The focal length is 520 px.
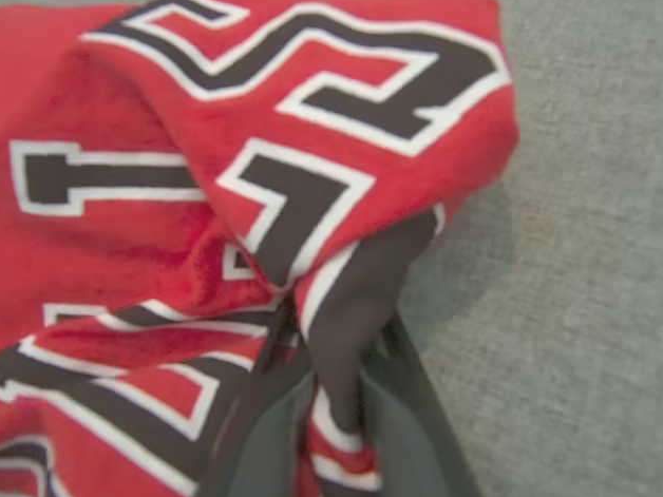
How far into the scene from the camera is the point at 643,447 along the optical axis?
3.32 inches

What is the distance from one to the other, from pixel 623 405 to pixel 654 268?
0.091 ft

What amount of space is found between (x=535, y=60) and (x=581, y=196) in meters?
0.040

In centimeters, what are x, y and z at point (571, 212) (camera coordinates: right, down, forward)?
(4.9, -0.7, 10.9)

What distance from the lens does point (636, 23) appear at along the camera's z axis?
0.126 meters

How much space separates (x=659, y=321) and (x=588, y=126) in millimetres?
47

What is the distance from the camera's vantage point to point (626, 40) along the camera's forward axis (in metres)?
0.125

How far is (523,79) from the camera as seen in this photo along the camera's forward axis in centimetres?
12.8

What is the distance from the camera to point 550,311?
9.9 cm

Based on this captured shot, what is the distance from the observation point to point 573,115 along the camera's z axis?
121 mm

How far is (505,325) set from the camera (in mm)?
100

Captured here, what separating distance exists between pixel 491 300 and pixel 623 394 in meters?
0.027

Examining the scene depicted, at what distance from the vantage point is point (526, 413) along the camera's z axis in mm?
91

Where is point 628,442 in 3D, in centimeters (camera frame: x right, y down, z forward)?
(4.8, 3.1, 8.5)

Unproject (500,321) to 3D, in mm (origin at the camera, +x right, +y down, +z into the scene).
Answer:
(32, 14, 100)

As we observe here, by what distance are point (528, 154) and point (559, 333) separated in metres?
0.043

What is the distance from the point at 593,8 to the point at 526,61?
22mm

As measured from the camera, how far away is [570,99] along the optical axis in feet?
0.403
